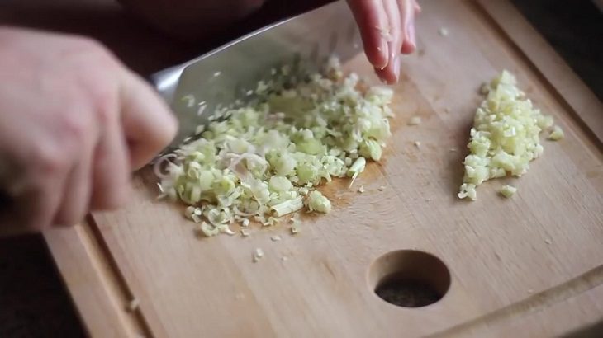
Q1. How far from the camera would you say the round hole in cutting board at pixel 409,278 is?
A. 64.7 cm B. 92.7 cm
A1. A

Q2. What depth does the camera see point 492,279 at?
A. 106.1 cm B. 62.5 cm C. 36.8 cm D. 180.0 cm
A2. B

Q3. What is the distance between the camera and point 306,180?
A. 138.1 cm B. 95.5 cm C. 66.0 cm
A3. C

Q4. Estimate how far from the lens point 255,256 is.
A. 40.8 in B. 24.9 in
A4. B

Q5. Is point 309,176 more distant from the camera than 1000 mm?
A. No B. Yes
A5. A

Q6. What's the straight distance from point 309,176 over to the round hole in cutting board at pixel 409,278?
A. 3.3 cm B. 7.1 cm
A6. B

